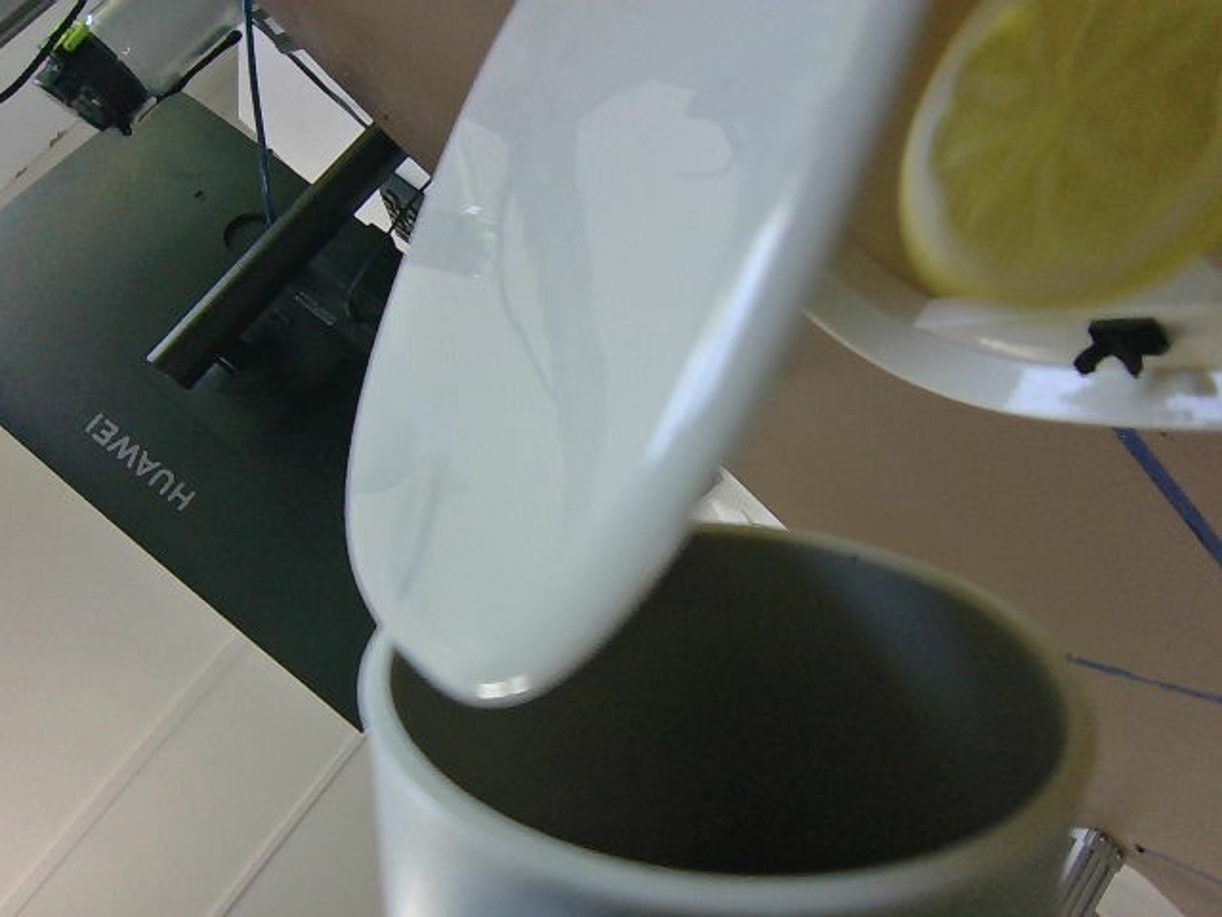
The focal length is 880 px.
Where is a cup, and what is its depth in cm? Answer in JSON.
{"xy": [821, 730], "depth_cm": 14.4}
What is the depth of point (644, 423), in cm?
11.2
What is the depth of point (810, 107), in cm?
10.3
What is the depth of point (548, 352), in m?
0.134
